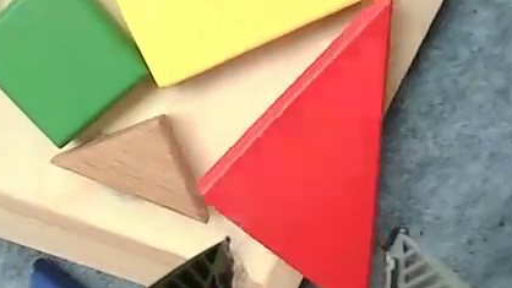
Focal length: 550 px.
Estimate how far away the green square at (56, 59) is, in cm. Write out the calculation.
True span: about 3.6 cm
Opposite edges: (13, 100), (107, 12)
Span in the image = sqrt((107 - 13)^2 + (100 - 12)^2) = 129 px
Depth = focal length * true span / span in the image = 550 * 3.6 / 129 = 15.3 cm
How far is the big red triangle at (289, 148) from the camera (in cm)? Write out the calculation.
True span: about 3.9 cm
Opposite edges: (233, 144), (380, 155)
Span in the image = sqrt((380 - 233)^2 + (155 - 144)^2) = 147 px
Depth = focal length * true span / span in the image = 550 * 3.9 / 147 = 14.6 cm
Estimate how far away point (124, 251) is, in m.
0.176
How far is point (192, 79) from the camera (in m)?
0.156
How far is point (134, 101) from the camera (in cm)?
15.8
